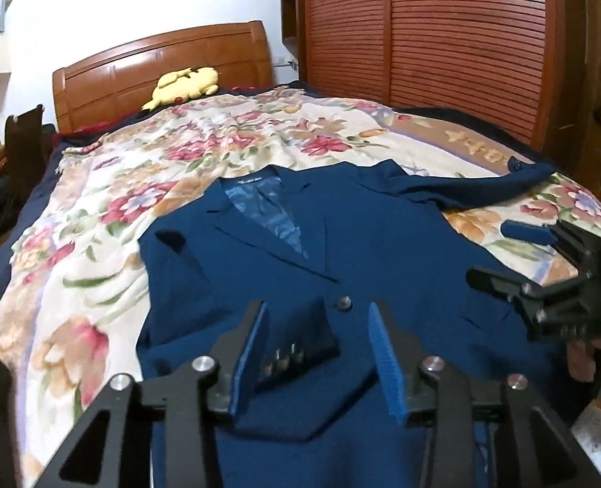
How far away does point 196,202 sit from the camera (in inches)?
20.98

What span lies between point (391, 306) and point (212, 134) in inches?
36.41

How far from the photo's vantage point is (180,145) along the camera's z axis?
0.934 meters

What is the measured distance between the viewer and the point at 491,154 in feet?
1.995

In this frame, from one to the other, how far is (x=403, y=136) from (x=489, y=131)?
280mm

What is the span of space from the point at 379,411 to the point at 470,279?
130 millimetres

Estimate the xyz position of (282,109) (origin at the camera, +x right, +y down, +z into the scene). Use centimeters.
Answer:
(-8.5, -58.9, 118.0)

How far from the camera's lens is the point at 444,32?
72.3cm

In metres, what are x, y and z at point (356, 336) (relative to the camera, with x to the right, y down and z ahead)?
(0.056, 0.096, 0.284)

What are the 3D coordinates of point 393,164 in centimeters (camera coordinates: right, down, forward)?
(17.8, -15.3, 52.2)

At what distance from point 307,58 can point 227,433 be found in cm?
184.9

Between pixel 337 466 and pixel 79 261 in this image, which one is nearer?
pixel 337 466

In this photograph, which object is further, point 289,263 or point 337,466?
point 289,263

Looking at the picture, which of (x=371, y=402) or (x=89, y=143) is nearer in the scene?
(x=371, y=402)

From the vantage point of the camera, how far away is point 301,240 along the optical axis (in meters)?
0.433

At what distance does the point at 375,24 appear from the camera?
96.9 cm

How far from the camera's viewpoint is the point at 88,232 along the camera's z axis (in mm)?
508

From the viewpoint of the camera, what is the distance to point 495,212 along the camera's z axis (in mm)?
464

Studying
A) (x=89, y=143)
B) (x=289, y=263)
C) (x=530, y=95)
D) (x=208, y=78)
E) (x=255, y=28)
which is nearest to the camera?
(x=289, y=263)

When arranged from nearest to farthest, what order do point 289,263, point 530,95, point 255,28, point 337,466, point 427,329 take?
point 337,466
point 427,329
point 289,263
point 530,95
point 255,28

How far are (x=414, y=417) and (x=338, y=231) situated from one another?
0.388m

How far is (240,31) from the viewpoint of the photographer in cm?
154.5

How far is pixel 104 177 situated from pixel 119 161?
0.151 meters
